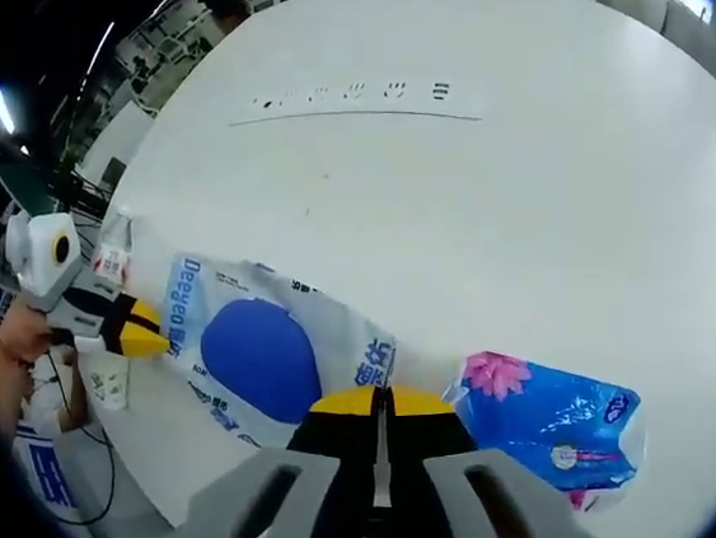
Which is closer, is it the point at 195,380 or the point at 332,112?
the point at 195,380

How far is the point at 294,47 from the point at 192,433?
1.717 ft

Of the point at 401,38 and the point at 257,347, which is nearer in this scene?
the point at 257,347

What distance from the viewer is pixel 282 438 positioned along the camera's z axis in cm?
15.2

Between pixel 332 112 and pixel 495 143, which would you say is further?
pixel 332 112

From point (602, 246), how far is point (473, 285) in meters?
0.099

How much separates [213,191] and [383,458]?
287mm

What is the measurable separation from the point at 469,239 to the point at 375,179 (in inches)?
3.14

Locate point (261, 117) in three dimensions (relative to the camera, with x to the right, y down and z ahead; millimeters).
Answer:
(-116, -174, 263)

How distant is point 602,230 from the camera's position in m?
0.123

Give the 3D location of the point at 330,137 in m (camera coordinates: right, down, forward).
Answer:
(-0.026, -0.114, 0.214)

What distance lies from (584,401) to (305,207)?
230mm

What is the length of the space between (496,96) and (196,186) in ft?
1.087

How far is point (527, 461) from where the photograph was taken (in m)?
0.091

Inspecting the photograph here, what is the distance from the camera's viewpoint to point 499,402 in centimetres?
10.9

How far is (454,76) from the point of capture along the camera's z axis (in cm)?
19.4

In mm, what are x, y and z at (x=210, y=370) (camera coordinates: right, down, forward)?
(-120, 82, 182)

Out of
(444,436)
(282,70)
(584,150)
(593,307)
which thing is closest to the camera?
(444,436)

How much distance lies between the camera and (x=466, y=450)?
0.063 m

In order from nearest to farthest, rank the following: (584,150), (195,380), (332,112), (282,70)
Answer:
(584,150) → (195,380) → (332,112) → (282,70)

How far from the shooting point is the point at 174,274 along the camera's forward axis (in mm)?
198

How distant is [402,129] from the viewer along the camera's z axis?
0.193 m

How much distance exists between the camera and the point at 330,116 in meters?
0.224
